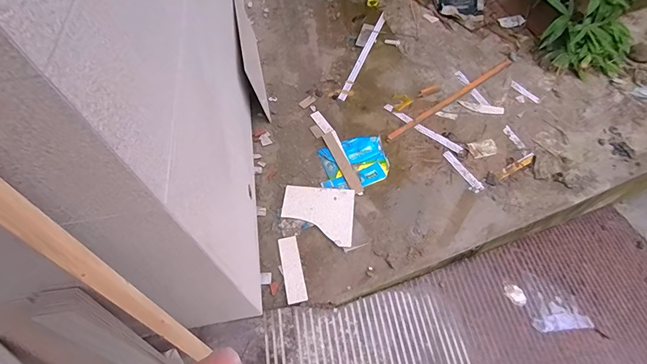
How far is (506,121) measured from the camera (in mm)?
1922

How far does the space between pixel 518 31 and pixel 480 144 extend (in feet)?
3.281

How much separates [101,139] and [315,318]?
1.108 meters

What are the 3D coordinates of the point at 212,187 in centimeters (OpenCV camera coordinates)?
(-31.6, 1.7, 100.9)

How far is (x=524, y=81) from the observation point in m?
2.072

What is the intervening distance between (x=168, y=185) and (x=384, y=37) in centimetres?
204.9

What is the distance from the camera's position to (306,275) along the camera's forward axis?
1.493m

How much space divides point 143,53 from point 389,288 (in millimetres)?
1265

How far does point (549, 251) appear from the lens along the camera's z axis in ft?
5.919

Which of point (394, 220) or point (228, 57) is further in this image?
point (394, 220)

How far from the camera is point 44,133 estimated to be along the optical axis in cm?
45.8

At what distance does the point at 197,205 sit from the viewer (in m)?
0.852

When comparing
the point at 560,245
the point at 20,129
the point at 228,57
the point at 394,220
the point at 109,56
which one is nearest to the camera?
the point at 20,129

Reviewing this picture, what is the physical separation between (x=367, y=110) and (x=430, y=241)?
83.9cm

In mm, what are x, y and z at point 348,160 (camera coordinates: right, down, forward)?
(130, -110, 1831)

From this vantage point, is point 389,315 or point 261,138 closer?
point 389,315

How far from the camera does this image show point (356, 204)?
1.697 metres

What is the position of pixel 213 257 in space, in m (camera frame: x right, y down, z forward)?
(-0.282, 0.193, 0.909)

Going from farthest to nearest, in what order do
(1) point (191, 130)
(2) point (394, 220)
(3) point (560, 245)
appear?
1. (3) point (560, 245)
2. (2) point (394, 220)
3. (1) point (191, 130)

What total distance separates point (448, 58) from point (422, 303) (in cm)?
151.2

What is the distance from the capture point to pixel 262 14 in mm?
2492

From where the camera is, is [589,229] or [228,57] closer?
[228,57]

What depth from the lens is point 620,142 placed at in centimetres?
184.2
